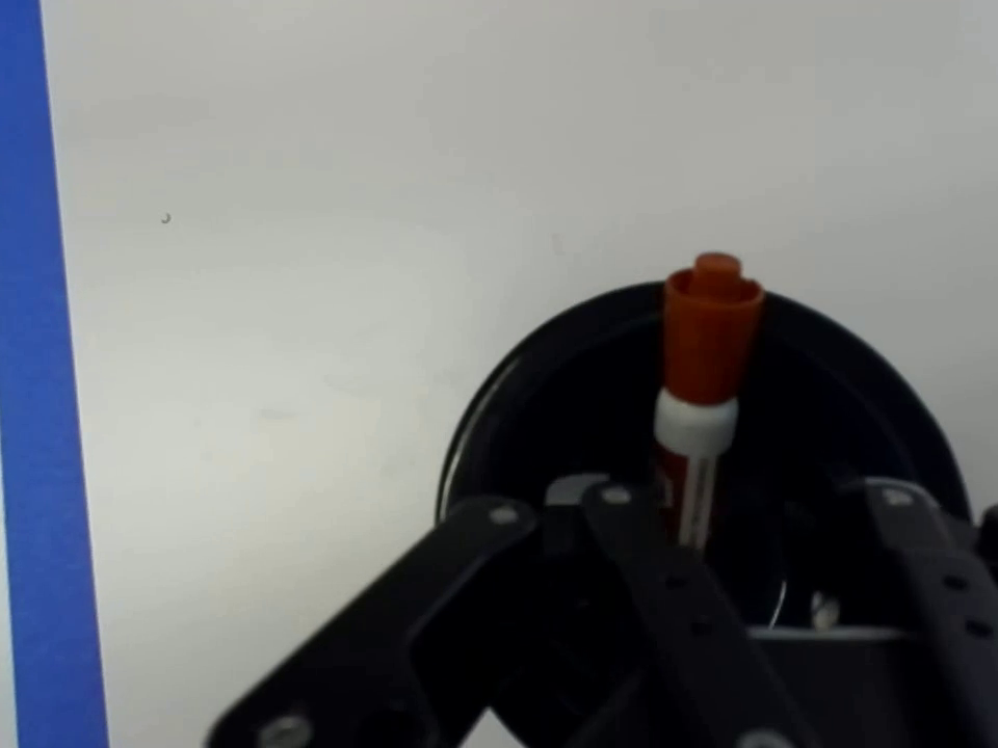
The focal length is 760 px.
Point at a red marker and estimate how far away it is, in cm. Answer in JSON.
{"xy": [711, 297], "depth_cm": 14.4}
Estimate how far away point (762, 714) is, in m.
0.073
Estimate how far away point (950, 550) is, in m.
0.106
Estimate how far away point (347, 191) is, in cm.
26.7
